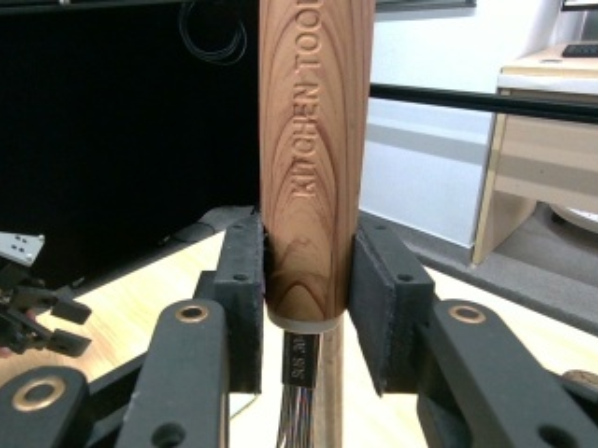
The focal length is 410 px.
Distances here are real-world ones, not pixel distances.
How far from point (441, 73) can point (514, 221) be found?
0.752 m

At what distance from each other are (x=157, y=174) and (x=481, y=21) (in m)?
1.254

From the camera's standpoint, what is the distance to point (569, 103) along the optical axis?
3.121 ft

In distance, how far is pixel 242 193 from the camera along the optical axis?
6.257 ft

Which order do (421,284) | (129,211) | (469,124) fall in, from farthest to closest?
(129,211), (469,124), (421,284)

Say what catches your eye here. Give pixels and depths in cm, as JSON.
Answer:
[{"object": "whisk", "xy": [313, 157], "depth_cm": 8.9}]

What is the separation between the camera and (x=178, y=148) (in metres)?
1.636

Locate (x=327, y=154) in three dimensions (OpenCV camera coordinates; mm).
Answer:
(6, -15, 89)

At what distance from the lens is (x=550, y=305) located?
140.1cm

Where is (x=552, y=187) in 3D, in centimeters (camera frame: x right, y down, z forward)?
(81.1, -11.7, 135.4)

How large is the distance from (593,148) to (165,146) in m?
1.436

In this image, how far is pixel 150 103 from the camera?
1.473 meters

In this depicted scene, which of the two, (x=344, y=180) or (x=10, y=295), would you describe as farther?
(x=10, y=295)

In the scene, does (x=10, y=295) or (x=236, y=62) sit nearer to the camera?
(x=10, y=295)

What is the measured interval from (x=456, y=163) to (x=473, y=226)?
9.82 inches

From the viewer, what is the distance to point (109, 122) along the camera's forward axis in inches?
54.65

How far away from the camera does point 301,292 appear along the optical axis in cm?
9.8

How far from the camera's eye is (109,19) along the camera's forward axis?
1259mm
